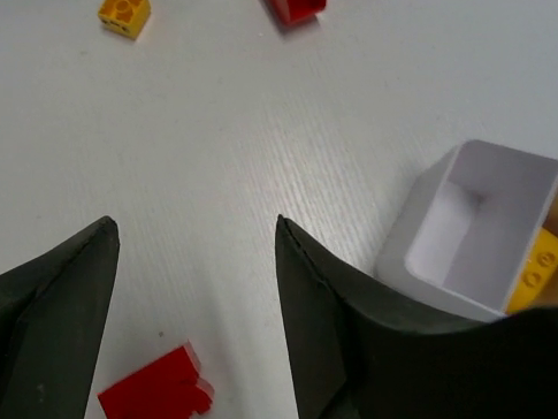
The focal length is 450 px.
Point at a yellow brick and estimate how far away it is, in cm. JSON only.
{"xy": [124, 13], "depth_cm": 37.1}
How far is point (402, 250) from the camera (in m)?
0.27
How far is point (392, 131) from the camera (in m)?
0.35
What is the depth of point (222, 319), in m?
0.32
